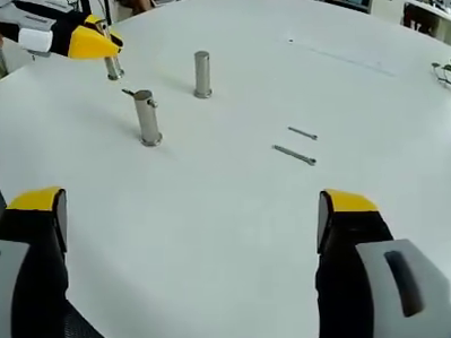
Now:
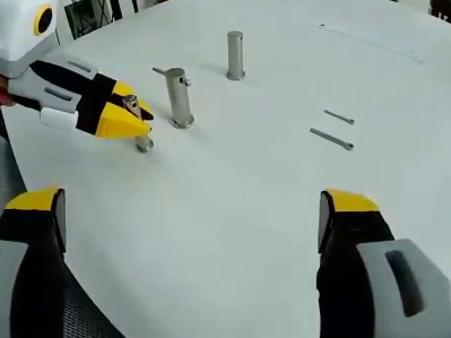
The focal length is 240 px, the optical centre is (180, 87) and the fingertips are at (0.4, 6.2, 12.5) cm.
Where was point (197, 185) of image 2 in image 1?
[166, 201]
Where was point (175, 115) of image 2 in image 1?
[144, 134]
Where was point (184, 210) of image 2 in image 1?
[155, 224]
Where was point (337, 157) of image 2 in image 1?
[300, 172]
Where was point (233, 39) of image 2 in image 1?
[200, 58]
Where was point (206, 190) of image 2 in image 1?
[175, 205]
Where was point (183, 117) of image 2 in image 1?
[152, 135]
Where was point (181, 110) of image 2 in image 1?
[149, 129]
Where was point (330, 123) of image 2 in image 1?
[293, 139]
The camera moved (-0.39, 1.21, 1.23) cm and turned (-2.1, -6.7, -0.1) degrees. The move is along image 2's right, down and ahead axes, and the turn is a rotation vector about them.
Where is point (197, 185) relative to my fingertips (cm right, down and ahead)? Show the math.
In image 1: (166, 201)
Lens distortion: too large to triangulate
Depth by eye ≈ 19.5 cm
Right of the camera ≈ 1.5 cm
Down from the camera ≈ 8.5 cm
Offset = (right, down, depth) - fingertips = (1.5, 8.5, 19.5) - (0.4, 6.2, 12.5) = (1.1, 2.3, 7.0) cm
Between the fingers? no
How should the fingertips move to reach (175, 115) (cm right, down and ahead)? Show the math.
In image 1: (144, 134)
Lens distortion: small
Corrected for the turn = (144, 134) rotated by (2.1, 6.7, 0.1) degrees = (172, 124)
Parallax in y = 124 - 115 = 9 px, too small to triangulate
Depth by eye ≈ 25.2 cm
Right of the camera = (x - centre x) * depth / focal length = (175 - 180) * 25.2 / 240 = -0.5 cm
Down from the camera = (y - centre y) * depth / focal length = (115 - 87) * 25.2 / 240 = 2.9 cm
Offset = (right, down, depth) - fingertips = (-0.5, 2.9, 25.2) - (0.4, 6.2, 12.5) = (-0.9, -3.3, 12.7) cm
Between the fingers? no
